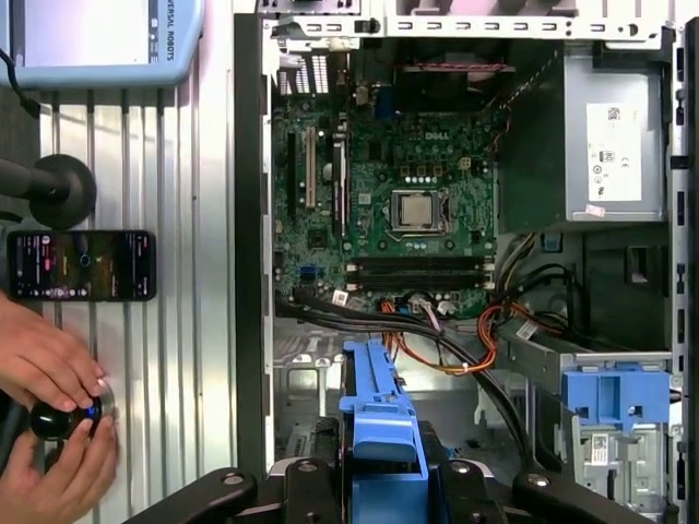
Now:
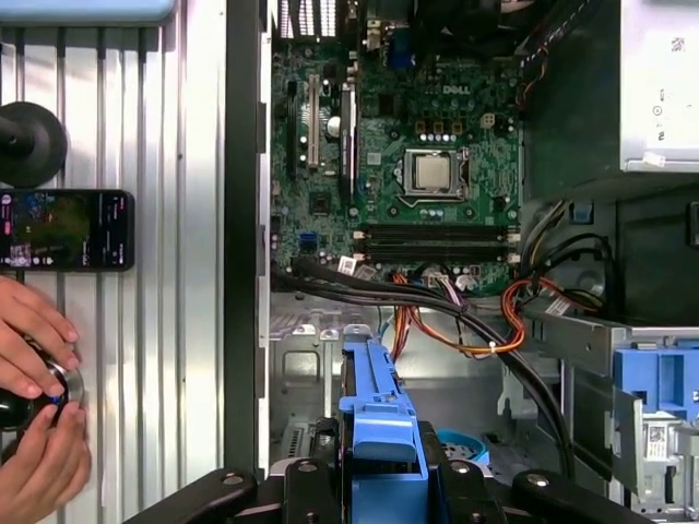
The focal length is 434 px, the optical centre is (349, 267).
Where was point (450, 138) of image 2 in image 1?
[431, 179]
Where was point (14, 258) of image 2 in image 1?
[53, 290]
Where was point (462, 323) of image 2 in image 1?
[441, 346]
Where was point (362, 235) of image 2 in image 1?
[354, 267]
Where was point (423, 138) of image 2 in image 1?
[407, 180]
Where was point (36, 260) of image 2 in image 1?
[72, 292]
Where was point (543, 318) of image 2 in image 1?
[512, 340]
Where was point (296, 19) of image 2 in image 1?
[293, 81]
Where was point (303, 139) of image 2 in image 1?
[301, 183]
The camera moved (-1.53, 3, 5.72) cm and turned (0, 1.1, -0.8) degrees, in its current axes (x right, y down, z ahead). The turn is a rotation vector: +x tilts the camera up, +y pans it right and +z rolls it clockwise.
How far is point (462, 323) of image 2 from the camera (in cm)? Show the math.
Match in image 1: (441, 346)
Lens distortion: small
With the camera's turn undone = (441, 346) rotated by (0, -1.1, 0.8) degrees = (431, 347)
Shift in x = 431 − 462 = -31 px
Pixels from centre = 431 − 349 = 82 px
Depth = (focal length × move right − pixels from centre × move ahead) ÷ shift = (434 × (-1.53) − 82 × 5.72) ÷ (-31) = (-664.02 − 469.04) ÷ (-31) = -1133.06 ÷ (-31) = 36.6 cm
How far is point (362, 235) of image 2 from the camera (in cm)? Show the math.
Match in image 1: (354, 267)
Lens distortion: small
With the camera's turn undone = (354, 267) rotated by (0, -1.1, 0.8) degrees = (346, 267)
Shift in y = 267 − 235 = 32 px
Pixels from centre = 267 − 267 = 0 px
Depth = (focal length × move down − pixels from centre × move ahead) ÷ shift = (434 × 3 − 0 × 5.72) ÷ 32 = (1302 − 0) ÷ 32 = 1302 ÷ 32 = 40.7 cm
